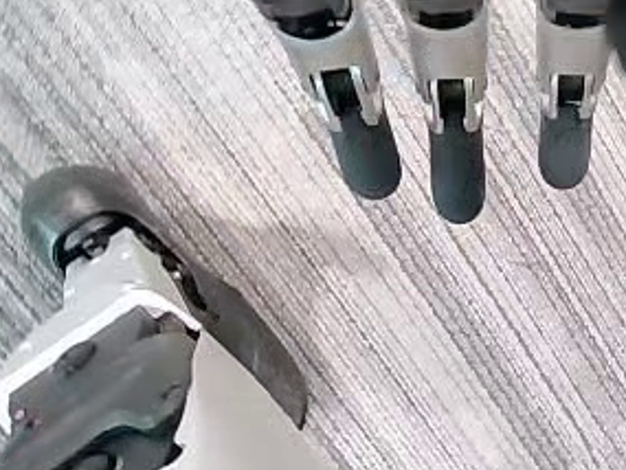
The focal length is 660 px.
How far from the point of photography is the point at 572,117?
0.439ft

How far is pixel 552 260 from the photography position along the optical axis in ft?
1.465

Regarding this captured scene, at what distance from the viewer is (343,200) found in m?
0.431

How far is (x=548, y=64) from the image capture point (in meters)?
0.114

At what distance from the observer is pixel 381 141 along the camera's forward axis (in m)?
0.145

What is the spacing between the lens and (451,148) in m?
0.130
